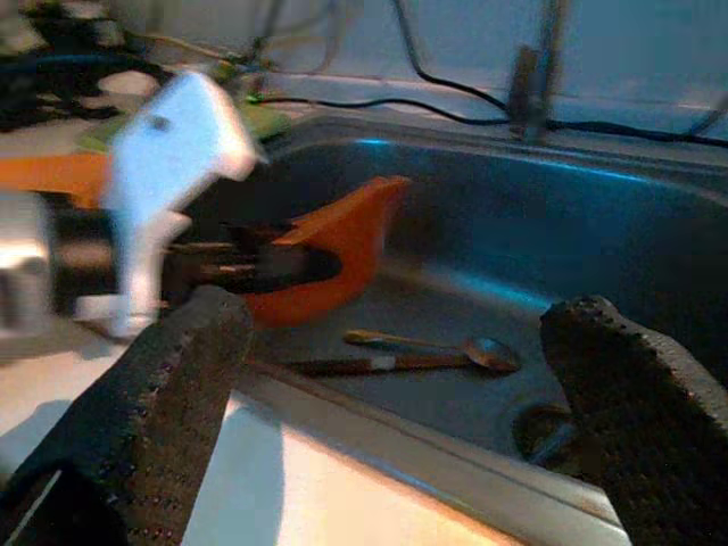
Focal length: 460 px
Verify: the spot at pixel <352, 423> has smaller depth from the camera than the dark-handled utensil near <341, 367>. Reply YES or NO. YES
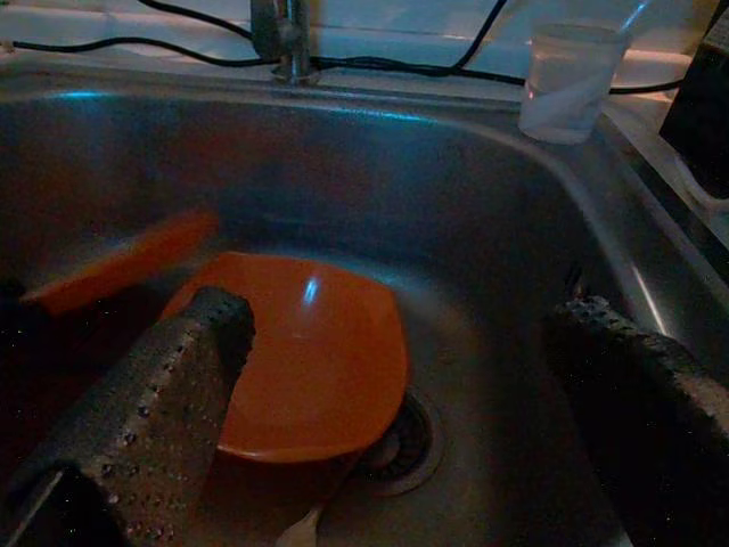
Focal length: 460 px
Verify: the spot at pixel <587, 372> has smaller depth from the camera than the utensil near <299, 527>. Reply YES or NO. YES
